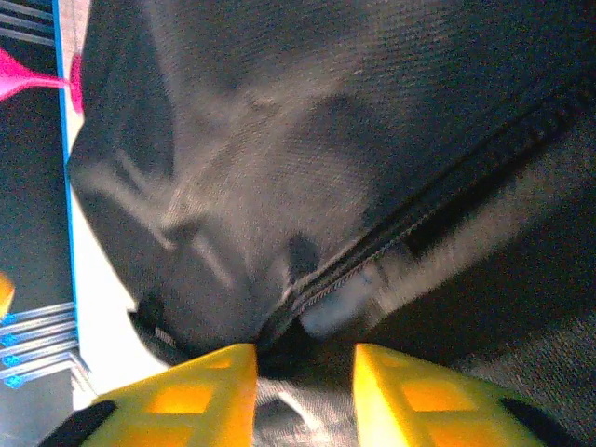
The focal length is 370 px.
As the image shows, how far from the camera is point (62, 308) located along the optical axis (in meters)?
0.631

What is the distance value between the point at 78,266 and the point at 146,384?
603 millimetres

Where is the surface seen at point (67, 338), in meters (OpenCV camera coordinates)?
(-0.413, 0.198, 0.643)

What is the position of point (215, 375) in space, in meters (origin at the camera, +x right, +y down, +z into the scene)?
(-0.017, 0.030, 0.073)

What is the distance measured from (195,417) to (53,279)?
0.688 m

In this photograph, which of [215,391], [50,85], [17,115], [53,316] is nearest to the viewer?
[215,391]

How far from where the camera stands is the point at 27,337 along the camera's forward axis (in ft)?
1.967

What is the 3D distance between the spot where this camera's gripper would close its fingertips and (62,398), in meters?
0.760

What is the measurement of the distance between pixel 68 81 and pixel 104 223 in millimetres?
406

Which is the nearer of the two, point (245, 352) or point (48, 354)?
point (245, 352)

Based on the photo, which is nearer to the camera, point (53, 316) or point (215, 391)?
point (215, 391)

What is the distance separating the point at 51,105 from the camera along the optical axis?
57.2 centimetres

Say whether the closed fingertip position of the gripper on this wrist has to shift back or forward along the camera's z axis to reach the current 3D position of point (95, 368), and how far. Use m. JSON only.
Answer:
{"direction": "forward", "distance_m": 0.466}

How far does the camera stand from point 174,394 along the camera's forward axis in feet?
0.233

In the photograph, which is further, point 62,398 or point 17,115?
point 62,398

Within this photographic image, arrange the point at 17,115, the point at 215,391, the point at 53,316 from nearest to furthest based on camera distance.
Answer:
the point at 215,391 → the point at 17,115 → the point at 53,316

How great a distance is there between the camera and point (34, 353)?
611 millimetres

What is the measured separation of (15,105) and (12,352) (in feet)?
1.285

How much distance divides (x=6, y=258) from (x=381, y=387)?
0.687 m

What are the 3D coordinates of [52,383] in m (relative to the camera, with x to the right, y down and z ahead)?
(-0.436, 0.276, 0.638)

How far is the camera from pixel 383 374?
72 millimetres

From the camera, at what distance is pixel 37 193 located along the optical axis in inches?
22.78

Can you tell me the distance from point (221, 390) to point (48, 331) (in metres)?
0.709

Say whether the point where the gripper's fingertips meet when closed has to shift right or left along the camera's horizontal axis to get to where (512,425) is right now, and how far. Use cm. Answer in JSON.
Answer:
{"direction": "right", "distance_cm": 3.2}

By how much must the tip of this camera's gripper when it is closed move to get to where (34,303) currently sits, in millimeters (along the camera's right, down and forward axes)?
(-442, 92, 508)

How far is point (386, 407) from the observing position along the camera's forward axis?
62mm

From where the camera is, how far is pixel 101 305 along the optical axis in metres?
0.506
